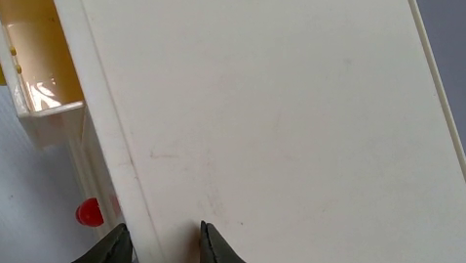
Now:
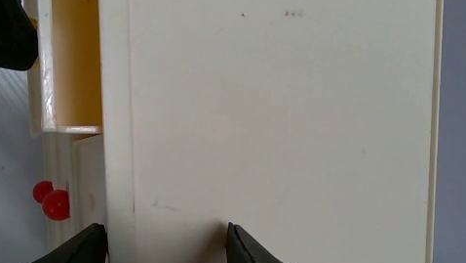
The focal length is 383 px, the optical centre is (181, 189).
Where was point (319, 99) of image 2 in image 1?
[252, 72]
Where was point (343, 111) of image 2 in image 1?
[283, 86]
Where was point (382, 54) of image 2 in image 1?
[325, 29]
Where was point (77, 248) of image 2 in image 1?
on the gripper
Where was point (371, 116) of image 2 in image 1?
[319, 91]
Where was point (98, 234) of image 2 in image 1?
on the gripper
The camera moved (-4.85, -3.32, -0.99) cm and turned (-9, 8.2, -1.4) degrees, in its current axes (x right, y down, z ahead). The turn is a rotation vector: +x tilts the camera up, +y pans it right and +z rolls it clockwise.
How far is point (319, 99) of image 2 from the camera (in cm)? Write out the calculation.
In image 1: (252, 72)
Lens distortion: small
Corrected for the turn = (252, 72) rotated by (9, -8.2, 1.4) degrees = (203, 6)
Shift in x = 203 − 319 = -116 px
Pixels from centre = 203 − 181 = 22 px
Depth = (focal length × move right − pixels from centre × move ahead) ÷ shift = (383 × (-4.85) − 22 × (-0.99)) ÷ (-116) = (-1857.55 − (-21.78)) ÷ (-116) = -1835.77 ÷ (-116) = 15.8 cm
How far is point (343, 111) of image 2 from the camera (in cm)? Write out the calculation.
In image 1: (283, 86)
Lens distortion: small
Corrected for the turn = (283, 86) rotated by (9, -8.2, 1.4) degrees = (233, 24)
Shift in x = 233 − 343 = -110 px
Pixels from centre = 233 − 181 = 52 px
Depth = (focal length × move right − pixels from centre × move ahead) ÷ shift = (383 × (-4.85) − 52 × (-0.99)) ÷ (-110) = (-1857.55 − (-51.48)) ÷ (-110) = -1806.07 ÷ (-110) = 16.4 cm
